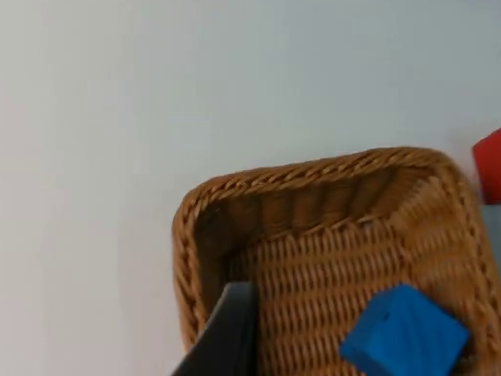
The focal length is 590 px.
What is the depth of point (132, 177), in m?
0.428
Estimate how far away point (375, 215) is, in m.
0.438
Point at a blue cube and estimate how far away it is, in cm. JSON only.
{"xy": [402, 336], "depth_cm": 35.5}
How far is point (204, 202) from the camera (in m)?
0.359
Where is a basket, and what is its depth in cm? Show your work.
Location: (287, 177)
Edge pixels: (173, 261), (494, 261)
Size in pixels = 494 − 173 = 321 px
Physical size ≈ 20.1 cm
Distance = focal length × physical size ÷ size in pixels = 590 × 20.1 ÷ 321 = 36.9 cm
